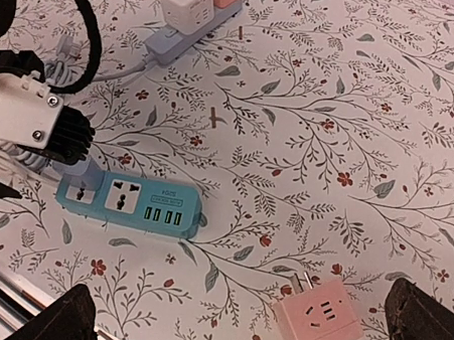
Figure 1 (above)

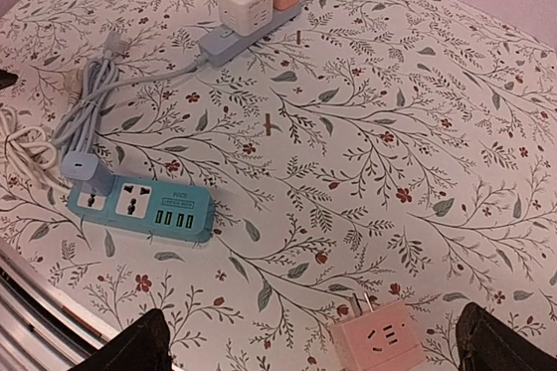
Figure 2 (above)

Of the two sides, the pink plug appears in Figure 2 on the right.
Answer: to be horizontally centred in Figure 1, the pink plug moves left.
